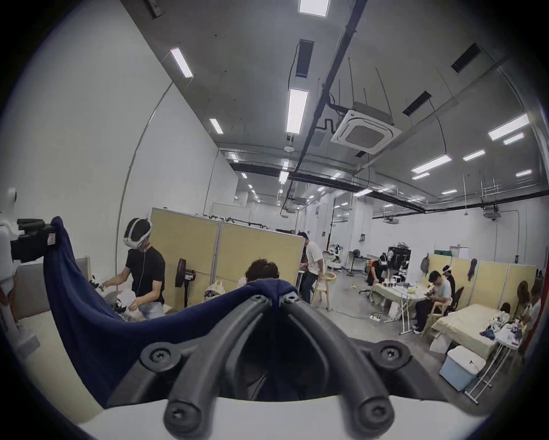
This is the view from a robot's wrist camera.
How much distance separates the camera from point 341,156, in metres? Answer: 6.76 m.
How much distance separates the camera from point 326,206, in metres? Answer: 7.19 m.
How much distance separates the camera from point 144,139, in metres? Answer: 1.36 m.
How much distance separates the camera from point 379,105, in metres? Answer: 3.01 m.
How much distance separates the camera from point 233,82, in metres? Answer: 3.50 m.
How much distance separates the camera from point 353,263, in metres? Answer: 6.64 m.
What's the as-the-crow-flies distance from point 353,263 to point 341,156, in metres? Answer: 4.91 m.
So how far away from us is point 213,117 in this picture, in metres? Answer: 5.33 m.
